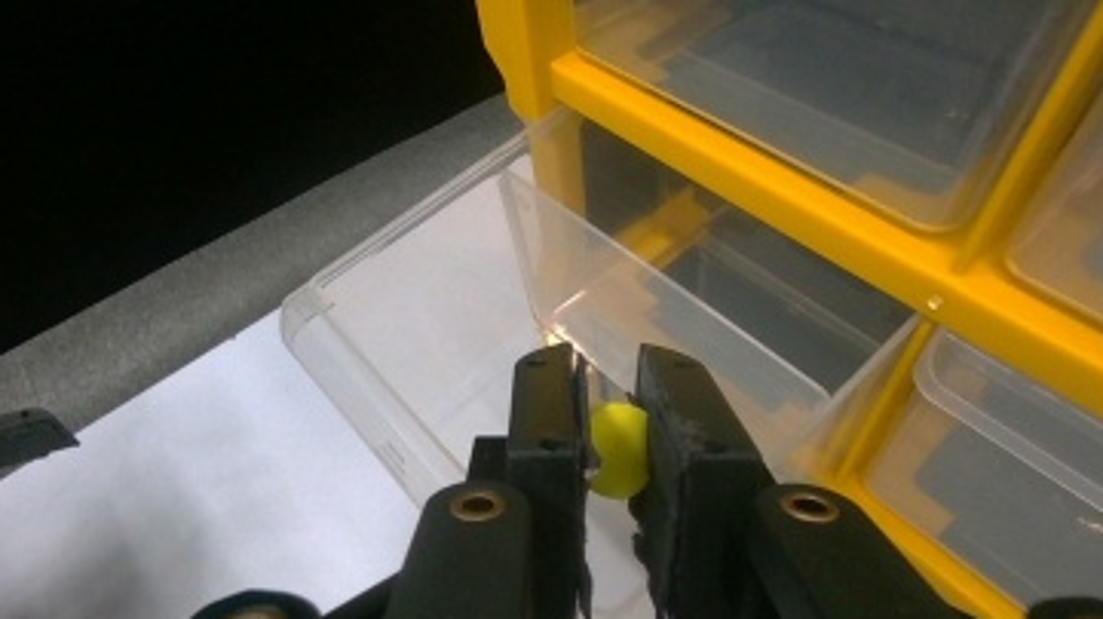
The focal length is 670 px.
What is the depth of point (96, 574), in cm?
35.7
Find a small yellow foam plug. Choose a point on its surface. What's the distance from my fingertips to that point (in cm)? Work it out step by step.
Where the fingertips would meet: pixel (590, 406), depth ≈ 11.2 cm
Small yellow foam plug: pixel (617, 421), depth ≈ 9.7 cm
Ahead = object depth - fingertip depth = 9.7 - 11.2 = -1.5 cm
Right of the fingertips ≈ 0.3 cm
Down from the fingertips ≈ 0.1 cm
Straight-line distance = sqrt(ahead^2 + right^2 + down^2) = sqrt((-1.5)^2 + 0.3^2 + 0.1^2) = 1.5 cm
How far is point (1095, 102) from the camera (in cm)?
10.1
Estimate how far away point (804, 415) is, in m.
0.15
